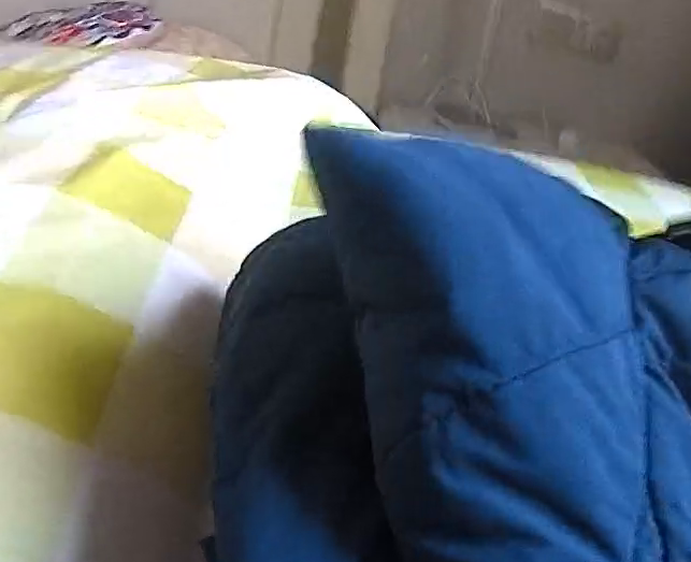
1. the blue padded jacket seen at 563,467 or the point at 53,270 nearer to camera
A) the blue padded jacket seen at 563,467 B) the point at 53,270
A) the blue padded jacket seen at 563,467
2. I need to know if the point at 315,488 is closer than 5 centimetres to the camera.
A) No B) Yes
A) No
3. Between the blue padded jacket seen at 563,467 and the point at 308,111, how far is it?
A) 41.4 centimetres B) 72.7 centimetres C) 127.8 centimetres D) 23.6 centimetres
A) 41.4 centimetres
4. distance the point at 10,329 and the point at 53,270
A) 5.8 centimetres B) 3.4 centimetres
B) 3.4 centimetres
5. Tell which is farther away: the point at 10,329 or the point at 451,440.
A) the point at 10,329 B) the point at 451,440
A) the point at 10,329
6. How far back from the lens is the point at 289,466?
A) 5.5 centimetres B) 7.8 centimetres C) 11.0 centimetres
C) 11.0 centimetres
7. Give the depth of the point at 306,83 relative to the camera.
A) 69.4 centimetres B) 142.5 centimetres C) 48.4 centimetres D) 99.4 centimetres
C) 48.4 centimetres
8. Need depth of the point at 308,111 from the camera.
A) 72.3 centimetres B) 47.0 centimetres
B) 47.0 centimetres
